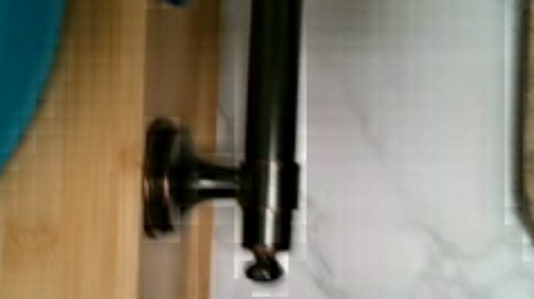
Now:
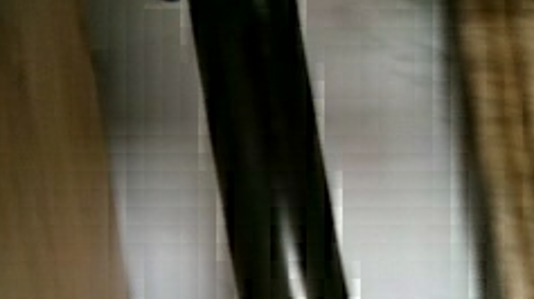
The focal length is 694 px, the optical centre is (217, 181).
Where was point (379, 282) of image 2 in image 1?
[448, 126]
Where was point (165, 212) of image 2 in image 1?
[321, 65]
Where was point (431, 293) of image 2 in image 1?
[479, 137]
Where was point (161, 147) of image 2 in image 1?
[325, 24]
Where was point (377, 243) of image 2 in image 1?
[451, 103]
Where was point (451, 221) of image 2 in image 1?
[501, 95]
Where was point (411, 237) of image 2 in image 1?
[473, 101]
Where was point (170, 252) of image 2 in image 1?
[319, 90]
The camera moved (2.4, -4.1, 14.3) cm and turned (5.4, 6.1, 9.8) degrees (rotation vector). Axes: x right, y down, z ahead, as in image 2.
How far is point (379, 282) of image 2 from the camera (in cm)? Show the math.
In image 1: (448, 126)
Lens distortion: small
With the camera's turn undone = (448, 126) rotated by (-5.4, -6.1, -9.8) degrees = (361, 161)
Disparity in y = 161 - 282 = -121 px
Pixels from centre = 161 - 181 = -20 px
Depth = (focal length * move down - pixels from centre * move ahead) / disparity = (694 * (-4.1) - (-20) * 14.3) / (-121) = (-2845.4 - (-286)) / (-121) = -2559.4 / (-121) = 21.2 cm
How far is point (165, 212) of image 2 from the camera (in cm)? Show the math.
In image 1: (321, 65)
Lens distortion: small
With the camera's turn undone = (321, 65) rotated by (-5.4, -6.1, -9.8) degrees = (231, 122)
Disparity in y = 122 - 212 = -90 px
Pixels from centre = 122 - 181 = -59 px
Depth = (focal length * move down - pixels from centre * move ahead) / disparity = (694 * (-4.1) - (-59) * 14.3) / (-90) = (-2845.4 - (-843.7)) / (-90) = -2001.7 / (-90) = 22.2 cm
